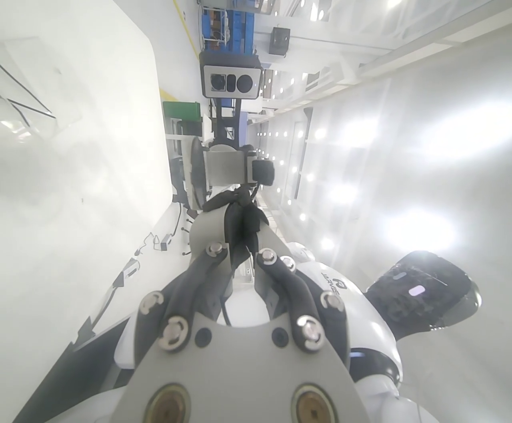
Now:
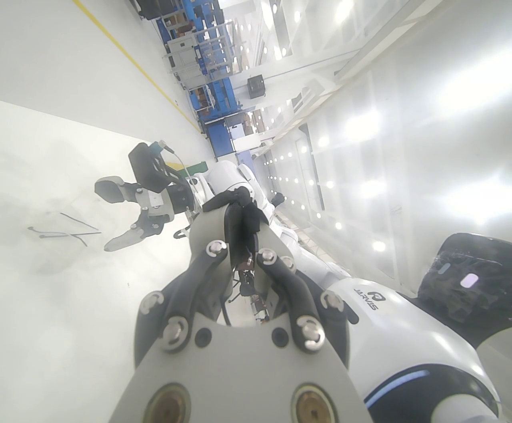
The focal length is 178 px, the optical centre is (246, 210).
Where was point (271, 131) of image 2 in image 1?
[275, 102]
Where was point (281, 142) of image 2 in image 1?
[281, 117]
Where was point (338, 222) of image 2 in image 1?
[303, 213]
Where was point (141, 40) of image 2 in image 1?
out of view
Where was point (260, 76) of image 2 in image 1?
[287, 30]
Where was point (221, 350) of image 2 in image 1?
on the gripper
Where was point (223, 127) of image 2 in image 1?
hidden
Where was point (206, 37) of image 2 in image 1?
out of view
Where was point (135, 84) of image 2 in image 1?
out of view
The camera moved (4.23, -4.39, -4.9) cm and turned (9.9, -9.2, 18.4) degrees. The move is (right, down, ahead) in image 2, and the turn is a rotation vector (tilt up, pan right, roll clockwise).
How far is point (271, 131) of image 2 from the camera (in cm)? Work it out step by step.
Match in image 1: (275, 102)
Lens distortion: small
Without the rotation = (275, 102) rotated by (-9.9, 9.2, -18.4) degrees = (272, 131)
Parallax in x = 272 - 271 = 1 px, too small to triangulate
Depth: about 665.3 cm
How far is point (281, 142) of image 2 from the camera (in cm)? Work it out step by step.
Match in image 1: (281, 117)
Lens distortion: small
Without the rotation = (281, 117) rotated by (-9.9, 9.2, -18.4) degrees = (282, 140)
Parallax in y = 140 - 142 = -2 px, too small to triangulate
Depth: about 718.6 cm
